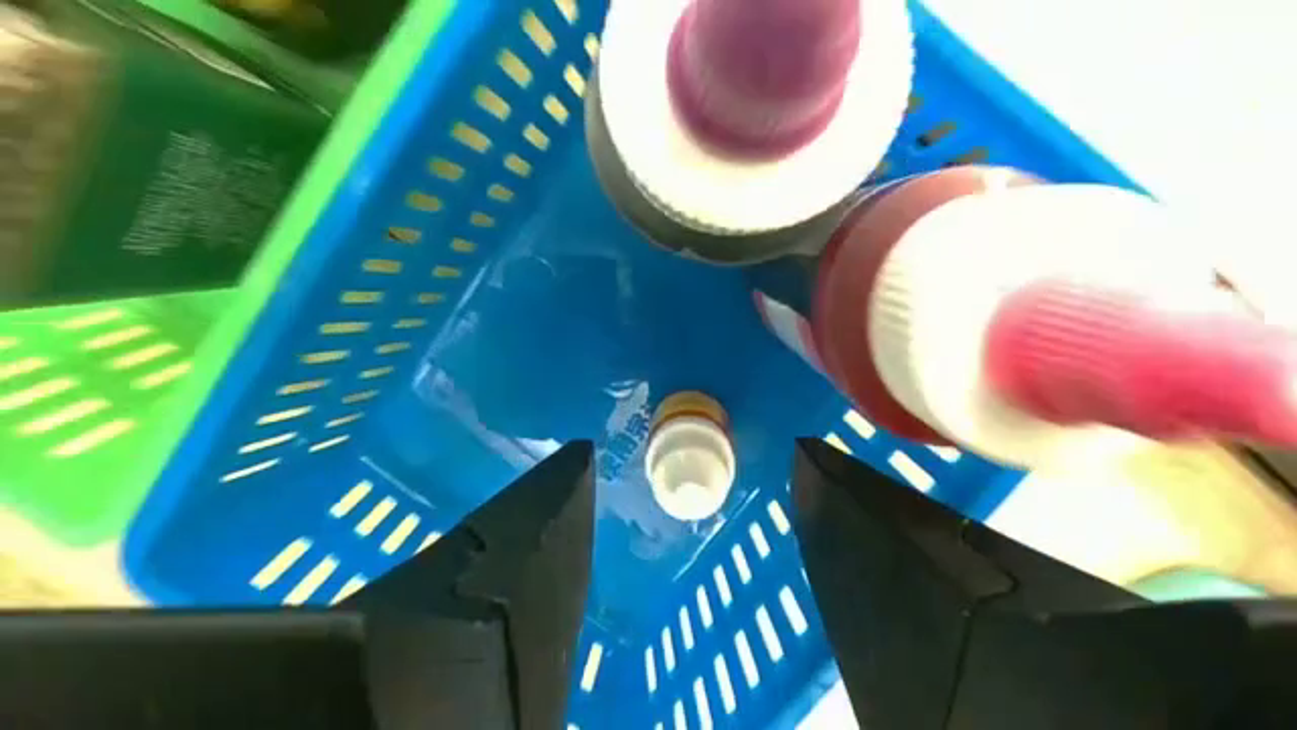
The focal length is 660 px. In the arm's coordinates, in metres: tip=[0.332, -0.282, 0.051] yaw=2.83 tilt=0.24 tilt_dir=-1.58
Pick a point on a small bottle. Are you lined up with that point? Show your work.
Small bottle: at (692, 467)
Where the gripper would land: (707, 438)
Gap right in the picture ≈ -0.003 m
Gap up in the picture ≈ -0.005 m
Picture right, in the arm's axes = (cos(yaw), sin(yaw)) = (cos(2.83), sin(2.83)) = (-0.952, 0.307)
Picture up, in the arm's axes = (-sin(yaw), cos(yaw)) = (-0.307, -0.952)
Move = gap right × picture right + gap up × picture up = -0.003 × (-0.952, 0.307) + (-0.005) × (-0.307, -0.952) = (0.004, 0.004) m
Goal = tip + move = (0.332, -0.282) + (0.004, 0.004) = (0.336, -0.278) m
Distance to move = √(0.004² + 0.004²) = 0.006 m
Lined up (within 0.02 m)? 0.006 < 0.02, so yes
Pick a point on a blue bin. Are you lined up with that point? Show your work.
Blue bin: at (479, 331)
Where the gripper would land: (707, 438)
Gap right in the picture ≈ -0.055 m
Gap up in the picture ≈ 0.019 m
Picture right, in the arm's axes = (cos(yaw), sin(yaw)) = (cos(2.83), sin(2.83)) = (-0.952, 0.307)
Picture up, in the arm's axes = (-sin(yaw), cos(yaw)) = (-0.307, -0.952)
Move = gap right × picture right + gap up × picture up = -0.055 × (-0.952, 0.307) + 0.019 × (-0.307, -0.952) = (0.047, -0.035) m
Goal = tip + move = (0.332, -0.282) + (0.047, -0.035) = (0.379, -0.317) m
Distance to move = √(0.047² + (-0.035)²) = 0.059 m
Lined up (within 0.02 m)? 0.059 ≥ 0.02, so no
